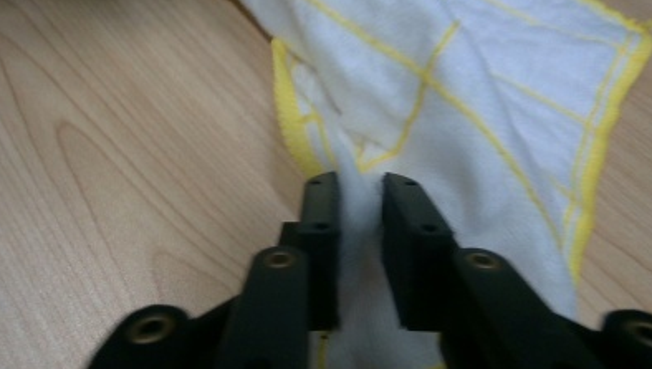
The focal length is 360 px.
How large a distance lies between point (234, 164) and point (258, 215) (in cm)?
2.1

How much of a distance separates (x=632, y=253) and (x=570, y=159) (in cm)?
4.1

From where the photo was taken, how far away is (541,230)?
0.095 m

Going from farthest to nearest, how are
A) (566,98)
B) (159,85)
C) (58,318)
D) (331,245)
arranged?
1. (566,98)
2. (159,85)
3. (58,318)
4. (331,245)

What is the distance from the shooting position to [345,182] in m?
0.102

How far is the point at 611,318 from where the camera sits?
0.191 ft

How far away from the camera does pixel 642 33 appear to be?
0.594 feet

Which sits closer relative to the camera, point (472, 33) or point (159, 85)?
point (159, 85)

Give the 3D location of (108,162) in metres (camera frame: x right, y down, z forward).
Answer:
(-0.072, -0.007, 0.118)

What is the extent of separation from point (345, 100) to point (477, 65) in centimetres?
4.5

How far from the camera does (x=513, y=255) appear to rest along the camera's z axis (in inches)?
3.74

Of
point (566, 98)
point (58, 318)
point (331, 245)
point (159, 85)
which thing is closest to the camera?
point (331, 245)

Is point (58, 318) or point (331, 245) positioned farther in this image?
point (58, 318)

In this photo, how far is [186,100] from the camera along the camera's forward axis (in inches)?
5.26

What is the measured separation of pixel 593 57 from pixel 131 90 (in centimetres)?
20.2

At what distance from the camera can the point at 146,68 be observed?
0.450ft

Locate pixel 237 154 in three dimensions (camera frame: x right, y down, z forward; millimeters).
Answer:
(-31, -10, 126)

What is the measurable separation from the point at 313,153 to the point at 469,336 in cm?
6.7

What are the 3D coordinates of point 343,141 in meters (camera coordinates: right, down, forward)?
(0.006, -0.014, 0.118)

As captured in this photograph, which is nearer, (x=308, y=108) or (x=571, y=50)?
(x=308, y=108)

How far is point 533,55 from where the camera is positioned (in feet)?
0.543

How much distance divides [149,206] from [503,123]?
0.113m

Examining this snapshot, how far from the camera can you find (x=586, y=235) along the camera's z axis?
13.1 centimetres
